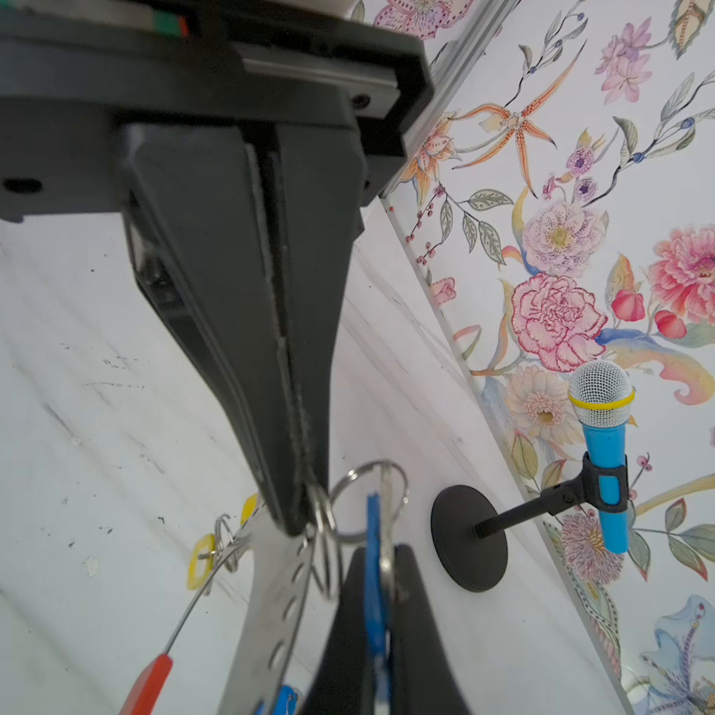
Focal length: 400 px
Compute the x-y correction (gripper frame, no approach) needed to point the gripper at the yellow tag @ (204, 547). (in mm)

147 millimeters to the left / 219 millimeters down

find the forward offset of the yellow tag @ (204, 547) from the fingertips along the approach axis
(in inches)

6.8 inches

